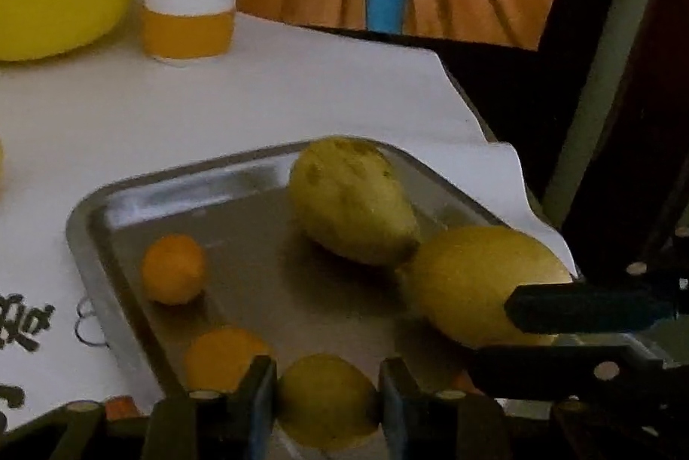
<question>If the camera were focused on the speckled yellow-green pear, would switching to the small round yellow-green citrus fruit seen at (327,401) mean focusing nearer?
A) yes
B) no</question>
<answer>A</answer>
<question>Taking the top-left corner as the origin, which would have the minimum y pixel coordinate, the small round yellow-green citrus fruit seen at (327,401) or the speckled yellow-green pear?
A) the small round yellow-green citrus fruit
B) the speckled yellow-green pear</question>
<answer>B</answer>
